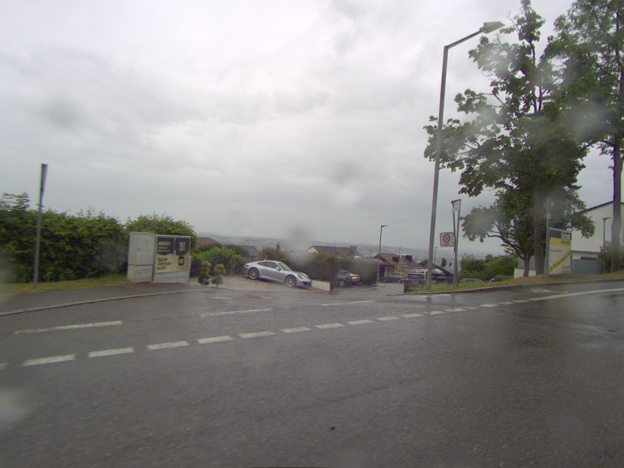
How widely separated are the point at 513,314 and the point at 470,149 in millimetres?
13330

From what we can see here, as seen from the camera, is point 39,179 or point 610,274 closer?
point 39,179

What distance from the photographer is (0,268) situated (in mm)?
10205

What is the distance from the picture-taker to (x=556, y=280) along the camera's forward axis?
47.4 feet

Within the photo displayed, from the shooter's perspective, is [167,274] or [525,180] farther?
[525,180]

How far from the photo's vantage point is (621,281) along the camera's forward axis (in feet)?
48.4

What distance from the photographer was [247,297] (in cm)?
977

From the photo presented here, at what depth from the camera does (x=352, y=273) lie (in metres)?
38.9

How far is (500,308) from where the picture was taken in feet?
28.3

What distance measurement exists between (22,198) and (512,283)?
51.0ft

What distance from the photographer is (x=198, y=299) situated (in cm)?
874

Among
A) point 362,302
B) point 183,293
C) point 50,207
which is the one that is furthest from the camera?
point 50,207

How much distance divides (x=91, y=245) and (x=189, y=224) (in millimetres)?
3845

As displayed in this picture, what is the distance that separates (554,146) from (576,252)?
3254 centimetres

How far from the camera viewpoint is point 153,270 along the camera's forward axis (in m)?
12.2

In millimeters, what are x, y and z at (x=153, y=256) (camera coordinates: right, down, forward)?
(-5134, 717, 12155)

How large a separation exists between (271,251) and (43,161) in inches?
730

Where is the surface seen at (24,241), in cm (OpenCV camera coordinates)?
(-835, 22, 1069)

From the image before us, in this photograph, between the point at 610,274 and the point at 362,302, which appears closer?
the point at 362,302

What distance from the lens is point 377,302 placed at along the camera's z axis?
28.9ft

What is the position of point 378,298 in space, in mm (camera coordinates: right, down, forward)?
(1594, 1509, 9340)

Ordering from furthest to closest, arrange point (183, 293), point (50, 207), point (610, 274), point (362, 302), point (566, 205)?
point (566, 205) → point (610, 274) → point (50, 207) → point (183, 293) → point (362, 302)

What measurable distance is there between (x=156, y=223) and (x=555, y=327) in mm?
12098
